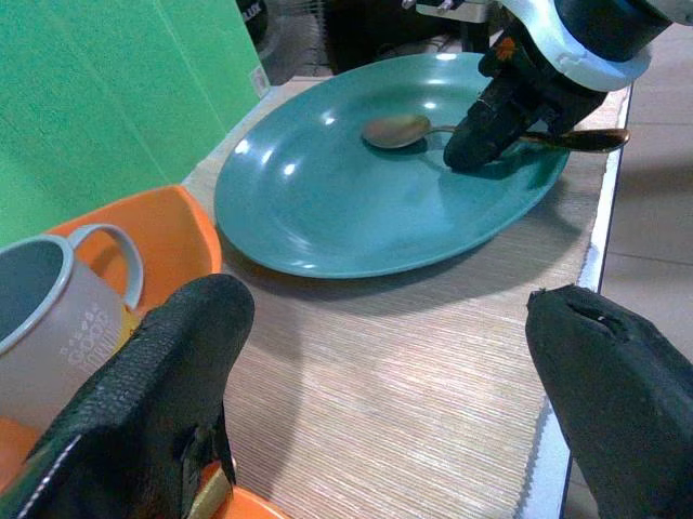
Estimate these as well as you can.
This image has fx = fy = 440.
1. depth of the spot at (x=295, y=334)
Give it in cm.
25
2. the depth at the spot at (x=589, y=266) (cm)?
23
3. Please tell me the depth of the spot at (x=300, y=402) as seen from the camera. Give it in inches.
9
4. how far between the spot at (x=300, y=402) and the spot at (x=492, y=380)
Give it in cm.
9
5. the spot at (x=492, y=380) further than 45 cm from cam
No.
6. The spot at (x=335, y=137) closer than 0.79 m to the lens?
Yes.
